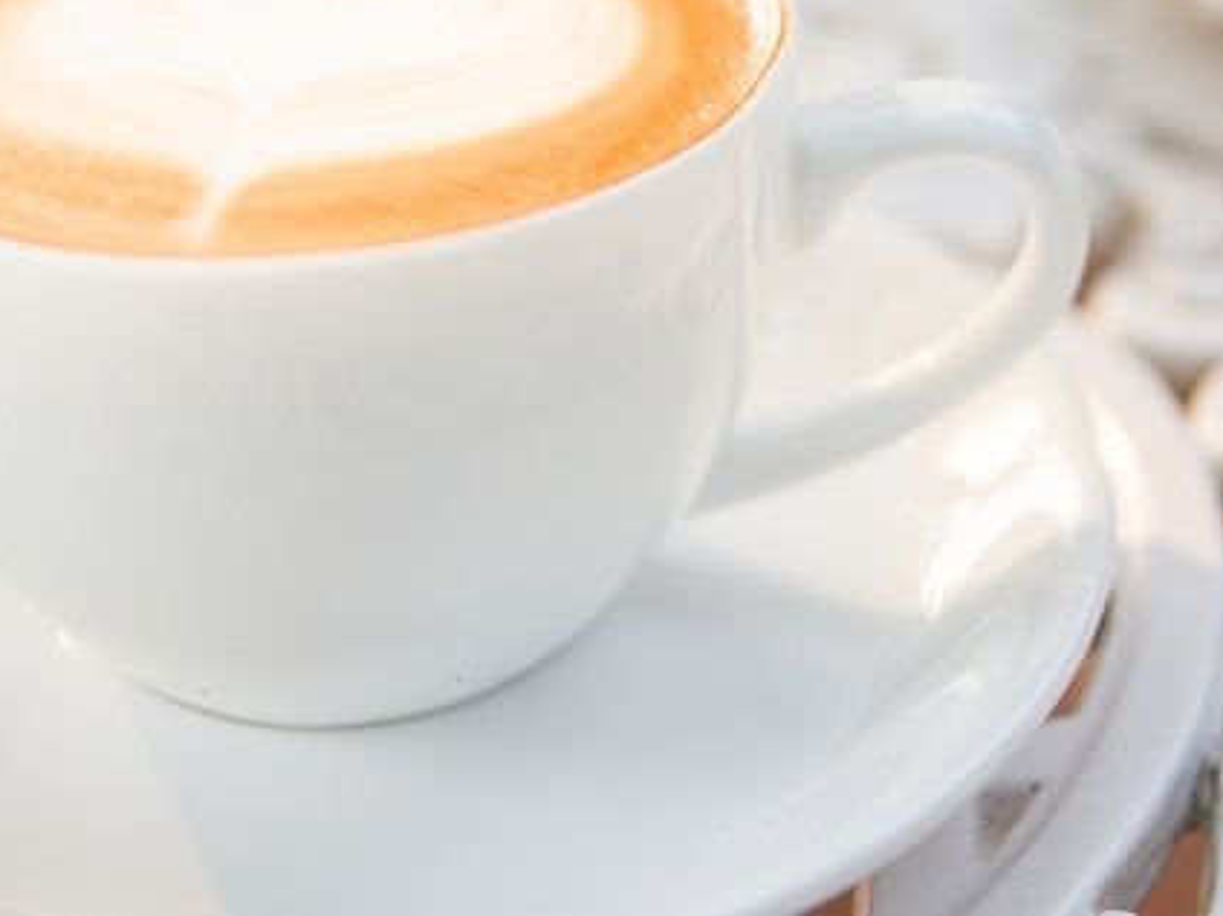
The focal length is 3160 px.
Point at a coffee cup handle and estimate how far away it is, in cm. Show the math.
Location: (978, 333)
Endpoints: (741, 498), (1007, 105)
Span in pixels = sqrt((1007 - 741)^2 + (498 - 105)^2) = 475 px
Physical span: about 4.8 cm
Distance = focal length * physical span / span in pixels = 3160 * 4.8 / 475 = 31.9 cm
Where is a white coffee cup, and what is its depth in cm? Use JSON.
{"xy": [403, 397], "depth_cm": 28.6}
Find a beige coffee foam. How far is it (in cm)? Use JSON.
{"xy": [293, 206], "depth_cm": 29.1}
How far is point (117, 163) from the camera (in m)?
0.298
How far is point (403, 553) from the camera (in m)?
0.297
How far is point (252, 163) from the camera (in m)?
0.297
